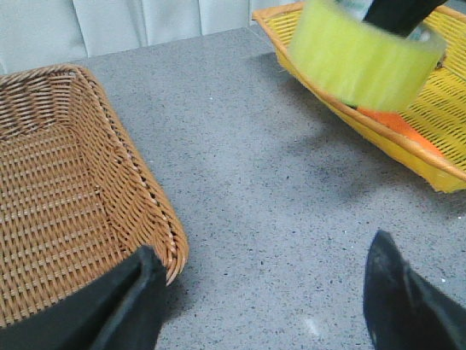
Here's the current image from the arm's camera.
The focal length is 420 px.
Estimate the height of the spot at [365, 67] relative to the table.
~17.2 cm.
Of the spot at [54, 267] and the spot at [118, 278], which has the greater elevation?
The spot at [118, 278].
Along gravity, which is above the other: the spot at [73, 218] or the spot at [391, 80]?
The spot at [391, 80].
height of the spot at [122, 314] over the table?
~22.2 cm.
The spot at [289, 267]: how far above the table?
~0.0 cm.
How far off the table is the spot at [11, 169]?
~1.7 cm.
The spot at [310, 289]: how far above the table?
~0.0 cm.
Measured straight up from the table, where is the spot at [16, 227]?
~1.5 cm.
